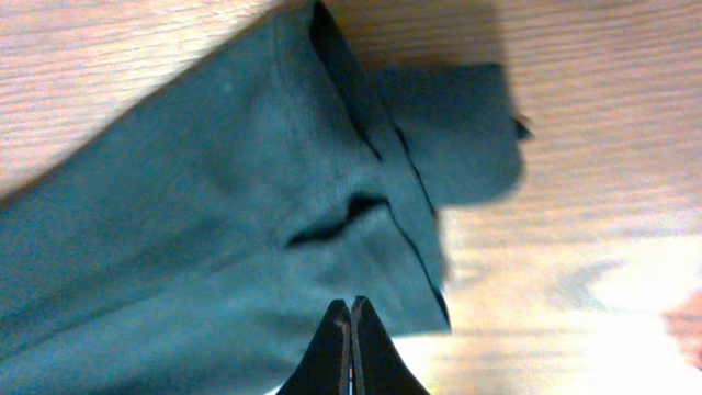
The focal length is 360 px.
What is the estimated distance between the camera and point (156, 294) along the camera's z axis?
20.4 centimetres

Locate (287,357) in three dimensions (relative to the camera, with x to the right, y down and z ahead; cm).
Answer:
(-3.9, 10.5, 23.0)

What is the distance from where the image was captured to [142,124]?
15.8 cm

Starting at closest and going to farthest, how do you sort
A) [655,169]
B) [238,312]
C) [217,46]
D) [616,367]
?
[217,46] < [655,169] < [238,312] < [616,367]

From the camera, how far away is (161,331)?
21.9 centimetres

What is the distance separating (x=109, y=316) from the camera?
8.23 inches

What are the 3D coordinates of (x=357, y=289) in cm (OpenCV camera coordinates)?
(0.5, 5.3, 20.4)

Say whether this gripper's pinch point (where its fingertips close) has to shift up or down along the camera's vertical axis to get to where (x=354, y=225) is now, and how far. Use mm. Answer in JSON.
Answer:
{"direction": "up", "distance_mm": 19}

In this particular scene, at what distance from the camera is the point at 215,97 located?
154mm

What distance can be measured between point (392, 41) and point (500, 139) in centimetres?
6.7

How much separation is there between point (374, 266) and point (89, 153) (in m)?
0.15

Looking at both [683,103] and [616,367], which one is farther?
[616,367]

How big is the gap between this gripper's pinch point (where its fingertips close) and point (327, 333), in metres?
0.02

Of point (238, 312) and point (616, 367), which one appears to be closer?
point (238, 312)

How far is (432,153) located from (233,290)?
13.5cm

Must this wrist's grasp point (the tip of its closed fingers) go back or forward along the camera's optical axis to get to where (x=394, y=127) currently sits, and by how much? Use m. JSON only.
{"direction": "forward", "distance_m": 0.067}

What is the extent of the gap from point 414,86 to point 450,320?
14.5 centimetres

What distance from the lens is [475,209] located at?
18.3 centimetres

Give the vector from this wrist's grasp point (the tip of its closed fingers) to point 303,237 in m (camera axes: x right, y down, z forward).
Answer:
(-0.023, -0.013, 0.094)

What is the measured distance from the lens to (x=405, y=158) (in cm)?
16.8

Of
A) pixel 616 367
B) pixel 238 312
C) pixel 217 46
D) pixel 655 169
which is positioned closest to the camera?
pixel 217 46

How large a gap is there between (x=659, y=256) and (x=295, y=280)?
205 mm

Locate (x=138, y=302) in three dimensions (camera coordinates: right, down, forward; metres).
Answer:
(-0.122, 0.062, 0.206)

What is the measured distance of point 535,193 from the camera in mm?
179

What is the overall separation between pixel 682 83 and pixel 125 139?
25.0 centimetres

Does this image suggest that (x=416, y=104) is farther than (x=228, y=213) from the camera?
No

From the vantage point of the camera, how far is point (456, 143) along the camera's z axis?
164 millimetres
